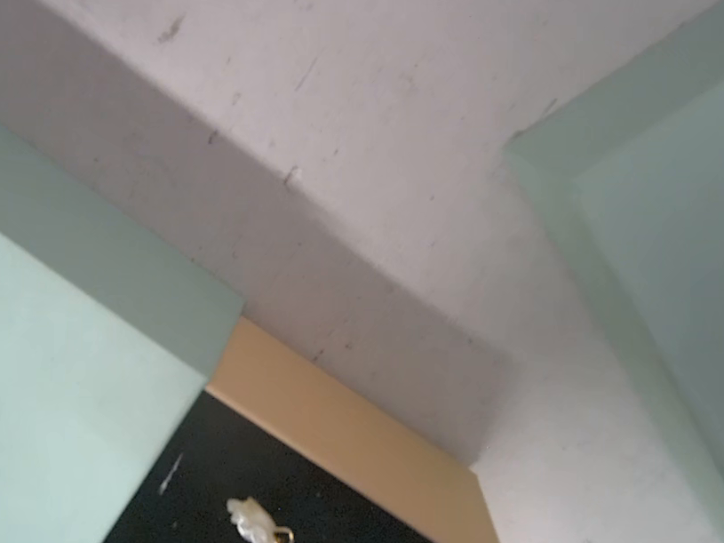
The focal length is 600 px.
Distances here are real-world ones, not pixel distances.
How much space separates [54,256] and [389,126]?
62mm

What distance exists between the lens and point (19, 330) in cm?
8.2

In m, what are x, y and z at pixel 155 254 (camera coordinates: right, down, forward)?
(-0.039, -0.003, 0.108)

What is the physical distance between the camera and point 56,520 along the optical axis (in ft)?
0.30

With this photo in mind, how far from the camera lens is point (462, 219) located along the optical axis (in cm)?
11.8

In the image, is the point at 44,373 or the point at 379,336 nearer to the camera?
the point at 44,373

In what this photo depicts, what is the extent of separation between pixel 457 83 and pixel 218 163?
0.143 feet

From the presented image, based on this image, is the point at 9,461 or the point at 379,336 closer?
the point at 9,461

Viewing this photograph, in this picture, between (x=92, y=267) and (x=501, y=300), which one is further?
(x=501, y=300)

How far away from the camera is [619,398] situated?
0.435ft

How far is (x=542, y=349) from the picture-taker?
0.13 meters

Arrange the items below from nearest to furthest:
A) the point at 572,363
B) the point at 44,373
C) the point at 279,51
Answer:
the point at 44,373, the point at 279,51, the point at 572,363

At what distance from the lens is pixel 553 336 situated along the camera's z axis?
0.418 ft

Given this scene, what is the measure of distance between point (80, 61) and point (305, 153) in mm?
45

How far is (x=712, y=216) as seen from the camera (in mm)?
88

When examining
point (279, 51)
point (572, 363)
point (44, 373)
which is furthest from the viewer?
point (572, 363)

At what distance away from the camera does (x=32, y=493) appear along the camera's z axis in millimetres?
91

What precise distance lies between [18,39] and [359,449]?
0.310 feet

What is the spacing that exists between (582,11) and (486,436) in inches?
2.95

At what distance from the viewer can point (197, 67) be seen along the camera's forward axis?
0.10 meters

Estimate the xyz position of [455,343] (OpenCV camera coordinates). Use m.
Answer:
(0.016, 0.013, 0.126)

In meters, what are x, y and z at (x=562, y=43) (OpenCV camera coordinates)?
(0.031, -0.035, 0.111)

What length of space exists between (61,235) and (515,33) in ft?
0.27
